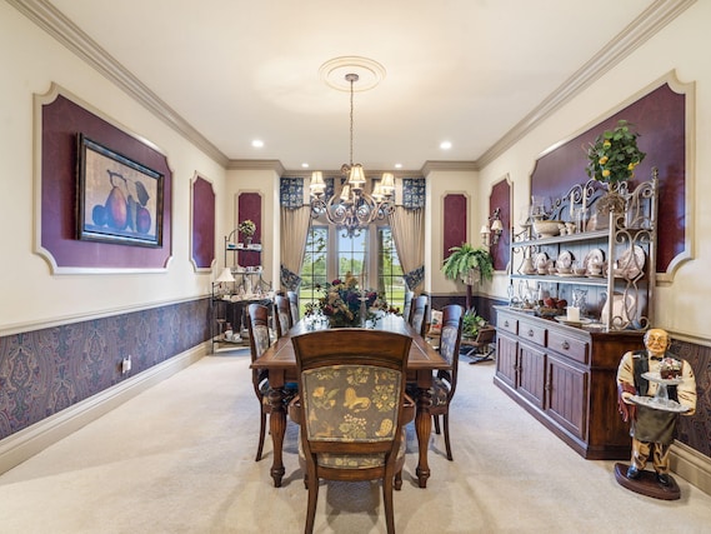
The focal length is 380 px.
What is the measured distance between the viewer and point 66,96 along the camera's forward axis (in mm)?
2841

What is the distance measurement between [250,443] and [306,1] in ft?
10.0

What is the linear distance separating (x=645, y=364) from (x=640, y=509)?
782 mm

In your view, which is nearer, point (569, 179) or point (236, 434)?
point (236, 434)

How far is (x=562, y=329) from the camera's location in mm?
2854

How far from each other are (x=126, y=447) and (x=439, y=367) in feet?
7.45

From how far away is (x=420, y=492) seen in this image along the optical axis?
2140 mm

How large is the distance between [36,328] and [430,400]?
2657mm

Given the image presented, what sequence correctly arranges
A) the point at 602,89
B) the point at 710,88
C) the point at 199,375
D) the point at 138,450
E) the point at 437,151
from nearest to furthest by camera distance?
the point at 710,88 < the point at 138,450 < the point at 602,89 < the point at 199,375 < the point at 437,151

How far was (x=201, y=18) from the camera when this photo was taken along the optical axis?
2.66 metres

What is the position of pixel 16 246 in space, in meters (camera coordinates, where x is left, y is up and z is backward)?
(2.19, 0.13, -2.45)

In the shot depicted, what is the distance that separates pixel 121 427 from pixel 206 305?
2575 millimetres

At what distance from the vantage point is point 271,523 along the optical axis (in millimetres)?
1877

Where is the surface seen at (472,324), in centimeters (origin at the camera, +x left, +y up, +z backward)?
(-170, -83, -543)

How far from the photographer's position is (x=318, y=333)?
5.20 feet

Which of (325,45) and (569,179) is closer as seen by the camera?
(325,45)

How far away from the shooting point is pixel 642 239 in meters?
2.61

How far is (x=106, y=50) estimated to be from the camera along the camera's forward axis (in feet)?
10.1

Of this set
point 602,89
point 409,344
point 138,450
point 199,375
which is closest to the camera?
point 409,344

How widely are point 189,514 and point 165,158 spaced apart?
372 cm

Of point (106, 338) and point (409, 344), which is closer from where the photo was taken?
point (409, 344)

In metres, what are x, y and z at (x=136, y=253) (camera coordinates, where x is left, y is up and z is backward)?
(2.18, 0.14, -3.77)

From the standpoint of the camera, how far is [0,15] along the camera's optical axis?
231 centimetres
